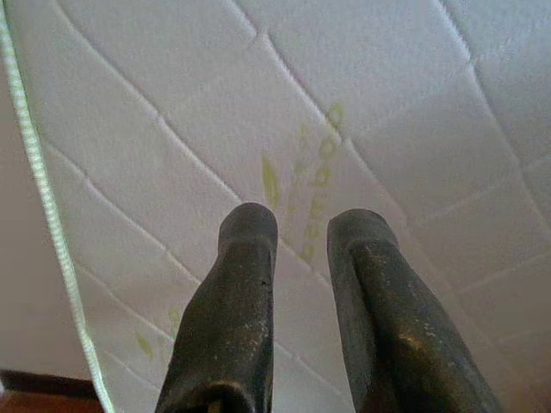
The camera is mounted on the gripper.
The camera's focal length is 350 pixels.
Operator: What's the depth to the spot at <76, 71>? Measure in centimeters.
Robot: ~27.4 centimeters
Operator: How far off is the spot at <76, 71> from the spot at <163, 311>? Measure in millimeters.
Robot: ~281 millimeters
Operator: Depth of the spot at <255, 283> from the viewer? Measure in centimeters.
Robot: ~6.6 centimeters
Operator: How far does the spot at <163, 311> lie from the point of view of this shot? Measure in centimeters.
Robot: ~42.7 centimeters
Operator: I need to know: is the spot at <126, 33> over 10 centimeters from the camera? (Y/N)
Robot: Y
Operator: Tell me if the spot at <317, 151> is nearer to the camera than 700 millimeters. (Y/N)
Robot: Y
